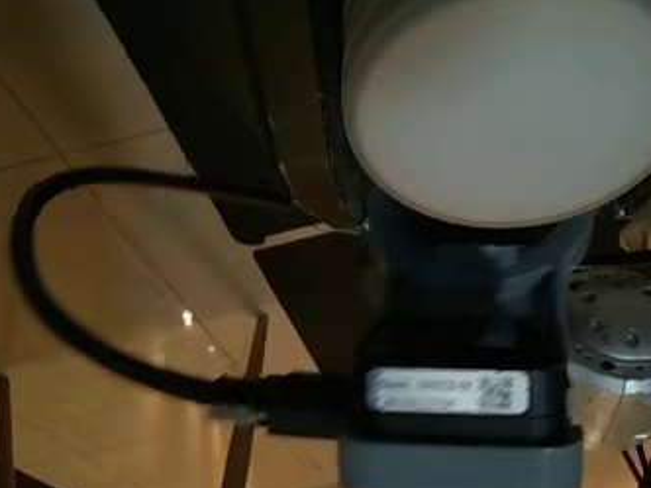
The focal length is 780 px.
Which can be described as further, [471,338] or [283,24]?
[471,338]

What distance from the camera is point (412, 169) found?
77mm

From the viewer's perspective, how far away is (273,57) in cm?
7.3

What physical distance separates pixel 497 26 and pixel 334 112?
0.020 metres

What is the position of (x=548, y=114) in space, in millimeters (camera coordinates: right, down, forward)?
(20, -12, 70)

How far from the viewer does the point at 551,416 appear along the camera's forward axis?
0.140 m

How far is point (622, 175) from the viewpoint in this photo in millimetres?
75

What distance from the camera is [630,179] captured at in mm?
76

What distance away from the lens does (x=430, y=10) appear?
6.4cm

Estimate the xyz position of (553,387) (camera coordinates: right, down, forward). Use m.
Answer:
(0.043, 0.027, 0.141)

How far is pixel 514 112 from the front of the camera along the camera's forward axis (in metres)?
0.070

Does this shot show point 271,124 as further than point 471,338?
No

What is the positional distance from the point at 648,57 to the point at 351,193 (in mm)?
34

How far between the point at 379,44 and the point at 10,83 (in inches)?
41.26

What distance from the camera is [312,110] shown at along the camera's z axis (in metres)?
0.077

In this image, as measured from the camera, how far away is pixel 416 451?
0.144 m

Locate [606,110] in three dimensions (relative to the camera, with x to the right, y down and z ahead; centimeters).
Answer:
(2.5, -1.2, 6.9)

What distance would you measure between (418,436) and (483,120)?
0.286 ft
